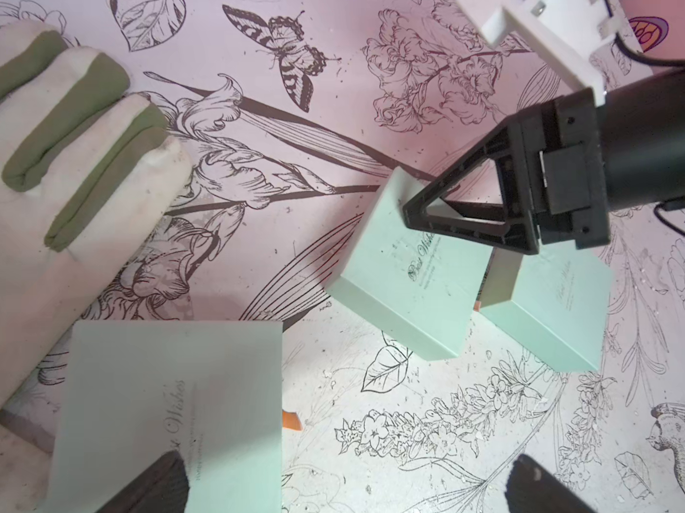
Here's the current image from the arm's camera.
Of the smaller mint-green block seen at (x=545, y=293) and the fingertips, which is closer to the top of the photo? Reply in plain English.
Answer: The smaller mint-green block seen at (x=545, y=293) is nearer the top of the photo than the fingertips.
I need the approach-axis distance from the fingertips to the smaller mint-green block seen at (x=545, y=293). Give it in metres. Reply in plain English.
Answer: Only counting the approach direction, the smaller mint-green block seen at (x=545, y=293) is forward of the fingertip plane by 0.155m.
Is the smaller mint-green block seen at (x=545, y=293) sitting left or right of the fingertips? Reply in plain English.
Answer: With the gripper as reference, the smaller mint-green block seen at (x=545, y=293) sits to the right.
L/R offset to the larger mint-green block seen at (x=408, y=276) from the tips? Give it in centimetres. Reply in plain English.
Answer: Lining my fingers up with the larger mint-green block seen at (x=408, y=276) takes a sideways move of 3.8cm to the right.
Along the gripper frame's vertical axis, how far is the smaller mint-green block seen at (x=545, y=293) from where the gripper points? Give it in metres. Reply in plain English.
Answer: The up/down move of the end effector in its own frame that lines it up with the smaller mint-green block seen at (x=545, y=293) is 0.027m down.
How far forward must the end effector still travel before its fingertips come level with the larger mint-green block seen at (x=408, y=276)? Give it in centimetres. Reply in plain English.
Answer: The fingertips would come level with the larger mint-green block seen at (x=408, y=276) after a forward move of 12.6cm.
